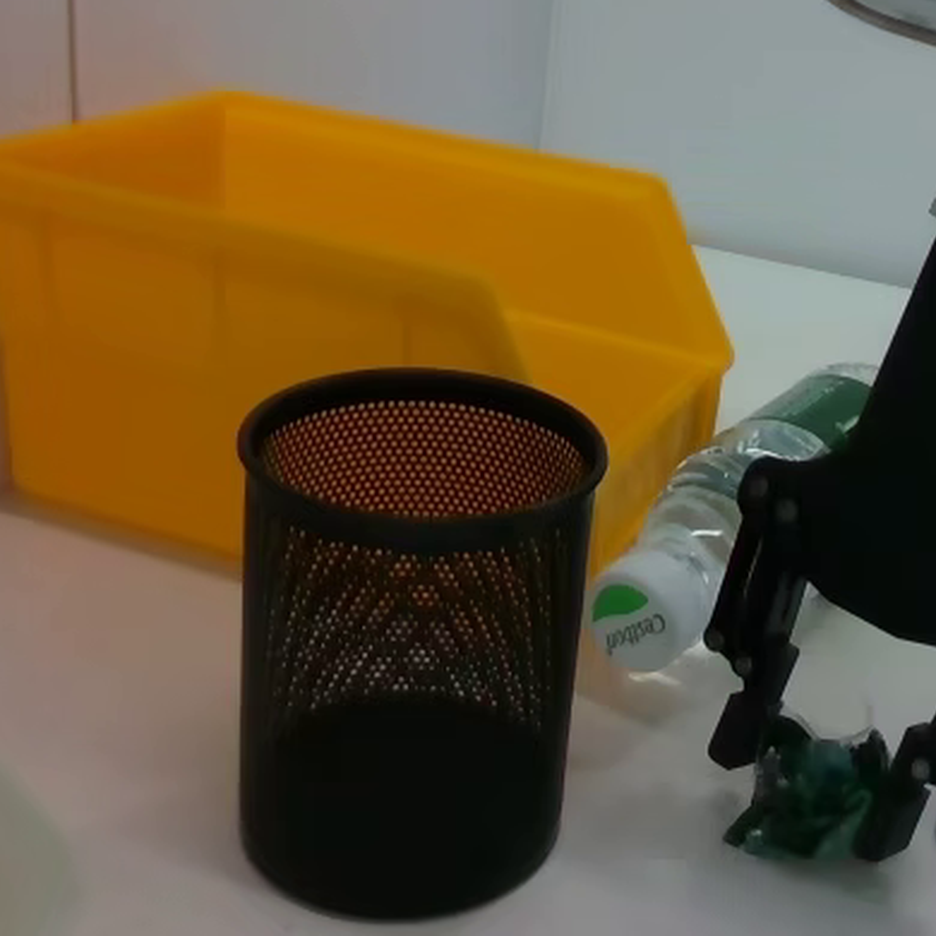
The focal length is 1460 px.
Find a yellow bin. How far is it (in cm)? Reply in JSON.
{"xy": [219, 250], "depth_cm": 42.5}
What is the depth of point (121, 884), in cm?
33.8
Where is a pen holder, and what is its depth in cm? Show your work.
Location: (402, 661)
Opposite edges: (243, 644), (577, 644)
Size in the image = 577 − 243 = 334 px
Actual size ≈ 7.6 cm
Depth = focal length × actual size / size in the image = 1460 × 7.6 / 334 = 33.2 cm
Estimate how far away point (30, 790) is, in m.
0.364
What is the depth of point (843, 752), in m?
0.367
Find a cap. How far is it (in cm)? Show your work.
Location: (651, 601)
Opposite edges: (600, 647), (699, 568)
Size in the image = √((699 − 600)² + (647 − 568)²) = 127 px
Actual size ≈ 3.6 cm
Depth = focal length × actual size / size in the image = 1460 × 3.6 / 127 = 41.4 cm
